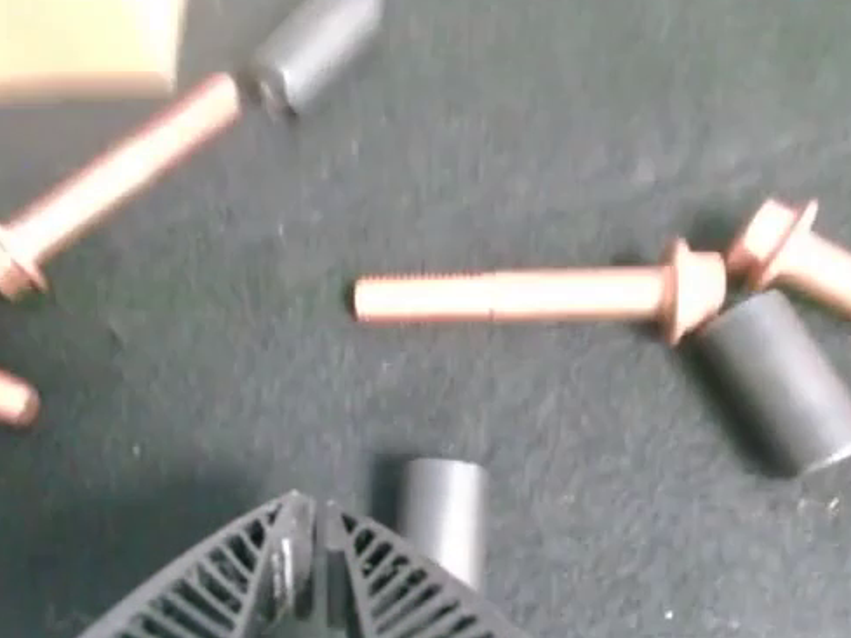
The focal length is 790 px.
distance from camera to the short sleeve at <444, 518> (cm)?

The range from the camera to the short sleeve at <444, 518> is 15.1 centimetres.

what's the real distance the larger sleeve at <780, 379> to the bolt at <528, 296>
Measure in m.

In the real scene, the larger sleeve at <780, 379> and the bolt at <528, 296> are separated by 0.052 metres, point to point.

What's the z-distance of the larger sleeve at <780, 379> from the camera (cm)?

The z-distance from the camera to the larger sleeve at <780, 379> is 15.7 centimetres.

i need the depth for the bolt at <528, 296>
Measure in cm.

The bolt at <528, 296> has a depth from the camera of 17.4 centimetres.

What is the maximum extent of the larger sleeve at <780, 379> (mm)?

The object referred to as the larger sleeve at <780, 379> is roughly 36 millimetres long.

